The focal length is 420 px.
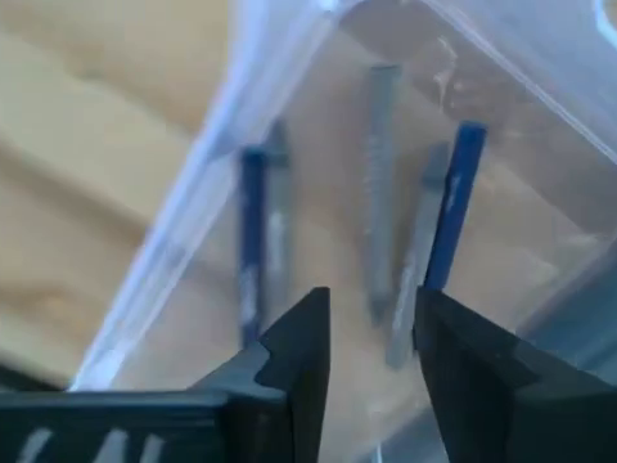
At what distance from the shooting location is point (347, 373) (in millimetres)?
177

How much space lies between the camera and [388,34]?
0.11 metres

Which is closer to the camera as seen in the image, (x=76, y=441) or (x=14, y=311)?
(x=76, y=441)

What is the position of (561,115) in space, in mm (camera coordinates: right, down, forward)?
(75, -35, 118)

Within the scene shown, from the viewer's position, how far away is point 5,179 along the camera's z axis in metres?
0.14

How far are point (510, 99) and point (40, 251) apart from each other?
16.4cm

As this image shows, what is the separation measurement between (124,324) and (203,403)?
0.489ft

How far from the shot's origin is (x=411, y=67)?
0.12m

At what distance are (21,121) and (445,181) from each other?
0.13 meters

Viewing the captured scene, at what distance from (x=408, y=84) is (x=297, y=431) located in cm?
9.5

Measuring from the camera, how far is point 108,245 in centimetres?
15.0

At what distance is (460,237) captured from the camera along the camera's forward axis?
0.462ft

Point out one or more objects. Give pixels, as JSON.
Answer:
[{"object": "clear bin", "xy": [523, 212]}]

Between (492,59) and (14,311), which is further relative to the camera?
(14,311)

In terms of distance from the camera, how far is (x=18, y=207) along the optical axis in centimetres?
14.5

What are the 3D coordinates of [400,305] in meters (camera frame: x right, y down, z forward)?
(0.035, 0.028, 0.157)

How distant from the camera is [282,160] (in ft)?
0.43

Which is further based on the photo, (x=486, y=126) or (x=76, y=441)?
(x=486, y=126)
